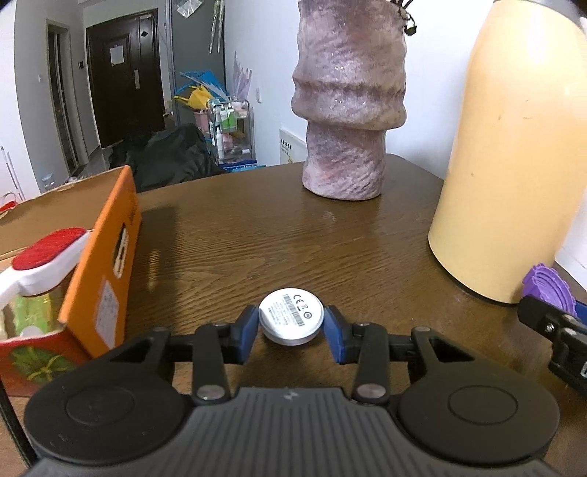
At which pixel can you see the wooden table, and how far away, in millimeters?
[294,238], 264 millimeters

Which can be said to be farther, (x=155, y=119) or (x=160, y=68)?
(x=155, y=119)

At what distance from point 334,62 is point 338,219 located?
0.167 metres

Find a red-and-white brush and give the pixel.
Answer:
(44, 260)

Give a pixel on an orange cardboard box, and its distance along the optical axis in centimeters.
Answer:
(106, 264), 15.7 centimeters

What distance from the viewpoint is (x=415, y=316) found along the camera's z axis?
0.612ft

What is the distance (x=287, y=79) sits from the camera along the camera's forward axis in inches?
41.10

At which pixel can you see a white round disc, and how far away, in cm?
(292, 316), 14.9 cm

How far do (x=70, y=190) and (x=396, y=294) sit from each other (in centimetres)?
35.7

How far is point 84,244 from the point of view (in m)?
0.214

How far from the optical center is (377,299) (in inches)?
7.92

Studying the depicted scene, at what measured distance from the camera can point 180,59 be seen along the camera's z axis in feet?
6.568

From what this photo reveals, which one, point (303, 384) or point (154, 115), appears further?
point (154, 115)

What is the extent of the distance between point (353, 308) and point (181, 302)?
0.430 feet

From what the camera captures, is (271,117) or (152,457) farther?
(271,117)

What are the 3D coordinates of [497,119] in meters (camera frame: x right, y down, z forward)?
(0.142, -0.087, 0.136)

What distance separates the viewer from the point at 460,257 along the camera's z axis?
0.203m

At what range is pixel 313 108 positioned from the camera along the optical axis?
0.264m

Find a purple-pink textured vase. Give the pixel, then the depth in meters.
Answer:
(349, 110), 0.245 meters

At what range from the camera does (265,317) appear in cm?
14.8

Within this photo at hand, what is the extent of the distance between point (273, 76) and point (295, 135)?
39.7cm

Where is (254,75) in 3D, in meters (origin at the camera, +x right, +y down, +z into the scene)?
(-0.230, -1.021, 1.428)

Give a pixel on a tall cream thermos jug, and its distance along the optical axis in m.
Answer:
[514,154], 0.136 m
